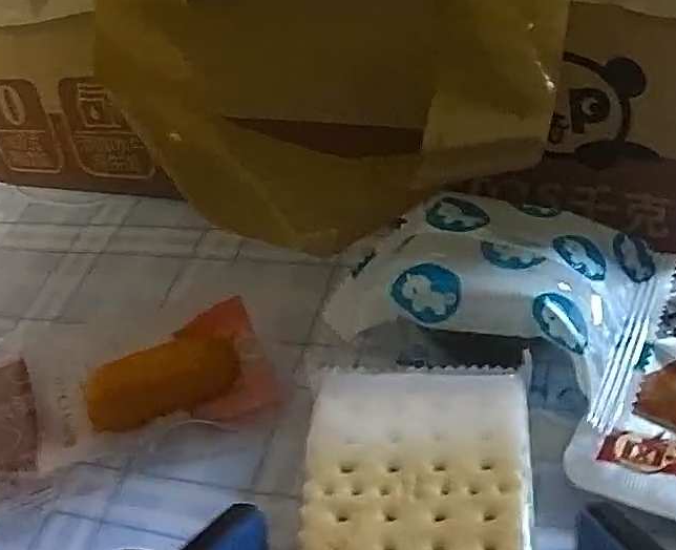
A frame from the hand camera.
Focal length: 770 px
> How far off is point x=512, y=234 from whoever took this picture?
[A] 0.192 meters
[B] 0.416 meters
[A]
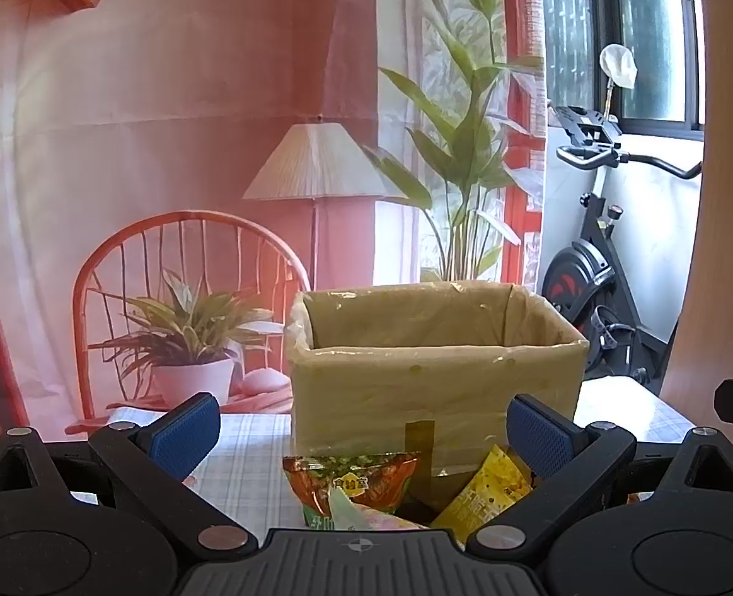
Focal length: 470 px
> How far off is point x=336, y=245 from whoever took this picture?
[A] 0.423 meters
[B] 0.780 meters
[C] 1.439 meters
[B]
